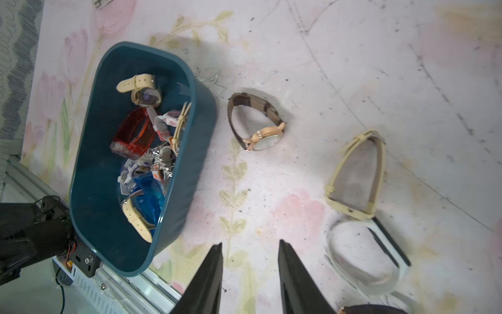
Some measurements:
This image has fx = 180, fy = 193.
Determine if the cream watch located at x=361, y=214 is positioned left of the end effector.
Nope
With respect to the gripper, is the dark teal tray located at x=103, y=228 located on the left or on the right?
Left
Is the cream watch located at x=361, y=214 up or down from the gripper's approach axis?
Down
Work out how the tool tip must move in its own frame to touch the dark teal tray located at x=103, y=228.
Left by 8.3 inches / down by 4.5 inches / forward by 4.6 inches
